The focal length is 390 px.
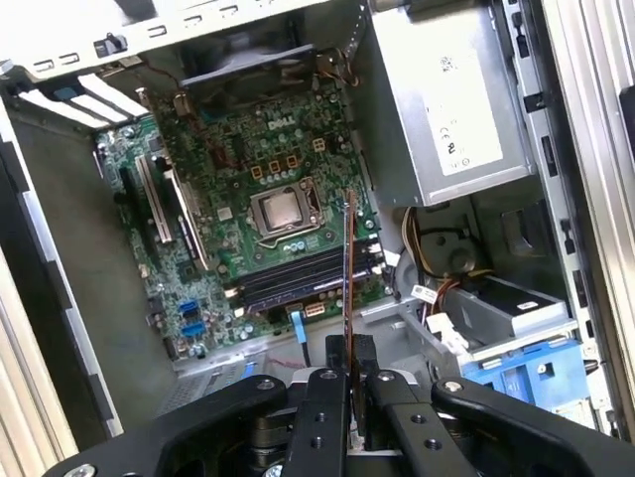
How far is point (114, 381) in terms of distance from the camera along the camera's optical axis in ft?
0.954

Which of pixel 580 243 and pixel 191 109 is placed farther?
pixel 191 109

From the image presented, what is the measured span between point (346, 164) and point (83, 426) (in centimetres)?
30.6

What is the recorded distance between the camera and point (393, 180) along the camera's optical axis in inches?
12.64

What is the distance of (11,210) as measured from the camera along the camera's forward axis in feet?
0.767

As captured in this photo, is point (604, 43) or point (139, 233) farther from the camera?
point (139, 233)

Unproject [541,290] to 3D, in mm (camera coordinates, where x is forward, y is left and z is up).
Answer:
(305, -175, -37)

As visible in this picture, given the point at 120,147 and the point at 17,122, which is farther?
the point at 120,147

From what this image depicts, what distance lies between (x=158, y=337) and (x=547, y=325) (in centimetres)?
34.6

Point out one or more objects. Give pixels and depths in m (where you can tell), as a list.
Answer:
- processor [283, 211]: 0.394 m
- ram [349, 249]

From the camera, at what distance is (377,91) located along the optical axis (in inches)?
11.43

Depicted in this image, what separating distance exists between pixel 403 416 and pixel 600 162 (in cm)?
24.1

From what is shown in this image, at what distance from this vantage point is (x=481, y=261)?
423 millimetres

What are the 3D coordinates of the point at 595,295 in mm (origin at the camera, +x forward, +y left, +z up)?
(259, -186, -35)

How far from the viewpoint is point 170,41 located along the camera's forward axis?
230 millimetres

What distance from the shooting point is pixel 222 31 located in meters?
0.236

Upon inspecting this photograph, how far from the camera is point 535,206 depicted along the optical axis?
267 millimetres

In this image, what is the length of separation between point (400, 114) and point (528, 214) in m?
0.112
